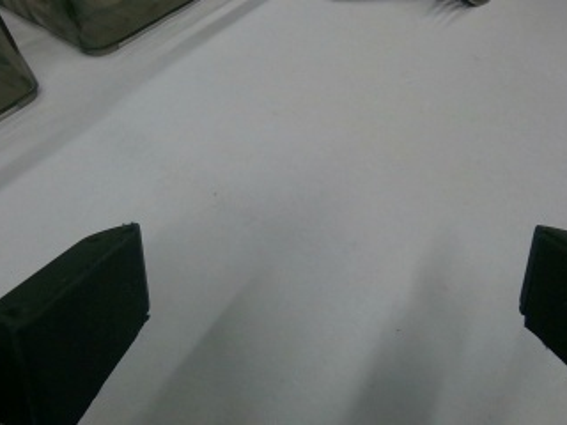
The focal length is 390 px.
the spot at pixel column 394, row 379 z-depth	4.5 inches.
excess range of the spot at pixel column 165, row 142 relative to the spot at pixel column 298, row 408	2.1 inches.
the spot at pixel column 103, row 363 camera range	2.9 inches.
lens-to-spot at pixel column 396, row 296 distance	5.1 inches.
